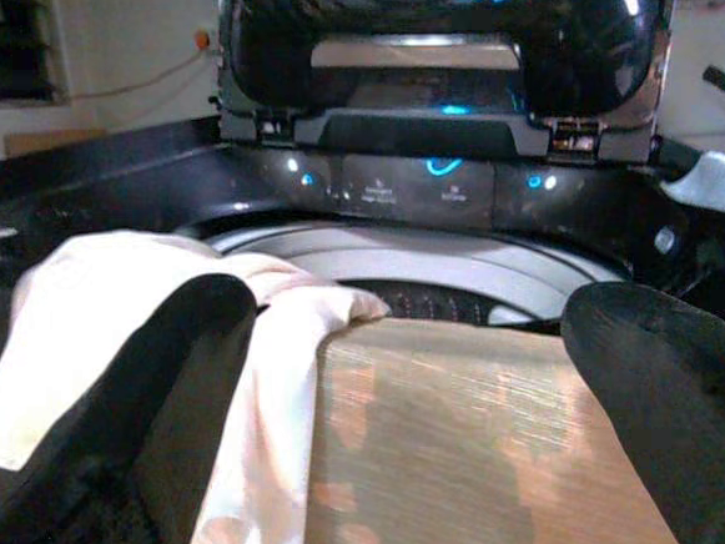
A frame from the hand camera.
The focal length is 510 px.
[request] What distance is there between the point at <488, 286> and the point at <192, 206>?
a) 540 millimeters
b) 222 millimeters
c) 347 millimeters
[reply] c
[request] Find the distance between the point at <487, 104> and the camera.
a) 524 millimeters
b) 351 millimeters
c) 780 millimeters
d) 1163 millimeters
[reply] a
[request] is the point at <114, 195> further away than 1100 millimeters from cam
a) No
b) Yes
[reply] a
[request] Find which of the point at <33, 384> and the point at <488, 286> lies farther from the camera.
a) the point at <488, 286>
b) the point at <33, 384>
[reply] a
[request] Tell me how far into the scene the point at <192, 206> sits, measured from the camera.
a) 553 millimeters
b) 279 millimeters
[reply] a
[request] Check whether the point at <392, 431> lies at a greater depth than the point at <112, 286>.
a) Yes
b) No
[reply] b
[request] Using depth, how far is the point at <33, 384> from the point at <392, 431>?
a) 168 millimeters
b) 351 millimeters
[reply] a
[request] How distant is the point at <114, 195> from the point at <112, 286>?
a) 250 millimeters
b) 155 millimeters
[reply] a
